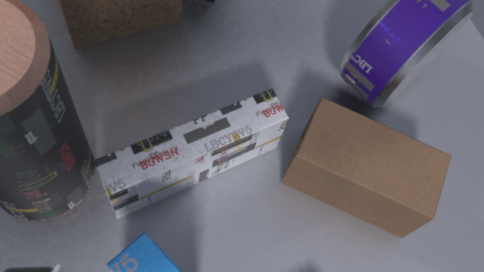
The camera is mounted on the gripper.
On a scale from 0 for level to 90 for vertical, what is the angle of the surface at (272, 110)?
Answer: 0°
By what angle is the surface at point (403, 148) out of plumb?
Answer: 90°
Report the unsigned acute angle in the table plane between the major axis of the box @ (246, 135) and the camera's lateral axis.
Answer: 27°
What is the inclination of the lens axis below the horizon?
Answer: 67°
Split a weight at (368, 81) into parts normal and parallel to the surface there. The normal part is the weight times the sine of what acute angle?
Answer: 6°
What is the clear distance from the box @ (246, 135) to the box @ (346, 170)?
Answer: 1 centimetre
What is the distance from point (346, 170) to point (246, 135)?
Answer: 5 centimetres
